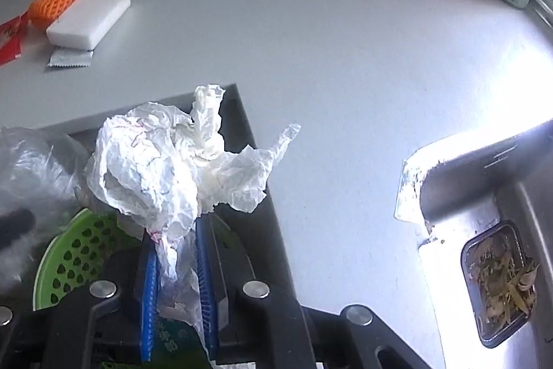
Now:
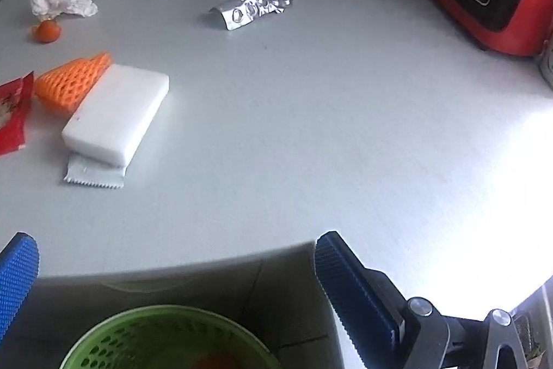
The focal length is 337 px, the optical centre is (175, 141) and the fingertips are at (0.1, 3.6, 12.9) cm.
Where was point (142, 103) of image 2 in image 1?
[108, 8]
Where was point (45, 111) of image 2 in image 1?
[37, 30]
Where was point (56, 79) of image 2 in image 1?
[43, 1]
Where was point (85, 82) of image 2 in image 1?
[65, 1]
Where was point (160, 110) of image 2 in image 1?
[123, 17]
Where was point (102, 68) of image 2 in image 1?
out of view
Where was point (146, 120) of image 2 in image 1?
[110, 20]
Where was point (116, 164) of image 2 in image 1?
[86, 49]
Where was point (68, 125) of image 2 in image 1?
[51, 26]
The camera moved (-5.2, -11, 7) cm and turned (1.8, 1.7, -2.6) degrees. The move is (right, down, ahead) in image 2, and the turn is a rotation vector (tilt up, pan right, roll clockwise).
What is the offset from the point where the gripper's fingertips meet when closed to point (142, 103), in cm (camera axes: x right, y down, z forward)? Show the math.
In image 1: (108, 8)
Lens distortion: too large to triangulate
Estimated depth ≈ 28.8 cm
Right of the camera = (x - centre x) * depth / focal length = (142 - 175) * 28.8 / 337 = -2.8 cm
Down from the camera = (y - centre y) * depth / focal length = (103 - 141) * 28.8 / 337 = -3.2 cm
Offset = (right, down, depth) - fingertips = (-2.8, -3.2, 28.8) - (0.1, 3.6, 12.9) = (-2.9, -6.8, 15.9) cm
Between the fingers? no
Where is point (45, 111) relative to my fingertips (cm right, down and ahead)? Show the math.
In image 1: (37, 30)
Lens distortion: too large to triangulate
Estimated depth ≈ 33.7 cm
Right of the camera ≈ -13.7 cm
Down from the camera ≈ -3.1 cm
Offset = (right, down, depth) - fingertips = (-13.7, -3.1, 33.7) - (0.1, 3.6, 12.9) = (-13.8, -6.7, 20.8) cm
Between the fingers? no
